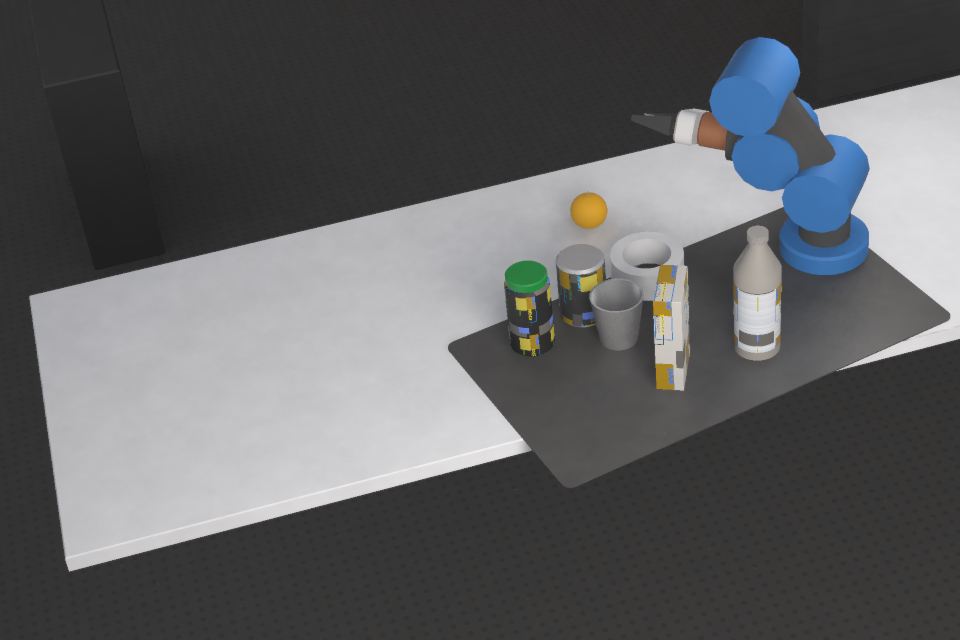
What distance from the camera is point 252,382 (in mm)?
2747

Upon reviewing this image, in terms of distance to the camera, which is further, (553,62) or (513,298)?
(553,62)

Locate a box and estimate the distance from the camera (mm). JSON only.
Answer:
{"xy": [671, 327], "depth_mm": 2568}

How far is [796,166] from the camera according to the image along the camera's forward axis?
2.736 meters

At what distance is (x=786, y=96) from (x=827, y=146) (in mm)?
107

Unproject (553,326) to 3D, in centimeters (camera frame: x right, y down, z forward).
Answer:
(11.0, 1.0, 272.5)

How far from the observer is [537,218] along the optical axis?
3007 mm

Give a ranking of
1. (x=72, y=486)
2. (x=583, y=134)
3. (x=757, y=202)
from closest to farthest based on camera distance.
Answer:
1. (x=72, y=486)
2. (x=757, y=202)
3. (x=583, y=134)

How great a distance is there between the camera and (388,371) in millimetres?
2738

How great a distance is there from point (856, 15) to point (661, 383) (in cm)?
193.6

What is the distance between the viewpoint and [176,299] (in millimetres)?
2926

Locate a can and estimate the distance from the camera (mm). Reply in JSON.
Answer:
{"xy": [578, 282], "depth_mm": 2713}

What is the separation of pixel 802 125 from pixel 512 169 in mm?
1640

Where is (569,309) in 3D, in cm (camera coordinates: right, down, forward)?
(13.6, -1.6, 275.4)

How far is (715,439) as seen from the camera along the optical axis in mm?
3526

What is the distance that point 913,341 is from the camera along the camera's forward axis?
8.832 ft

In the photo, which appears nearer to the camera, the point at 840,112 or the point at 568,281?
the point at 568,281

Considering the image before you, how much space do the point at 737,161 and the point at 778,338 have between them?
0.293 m

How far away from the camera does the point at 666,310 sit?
255.0 cm
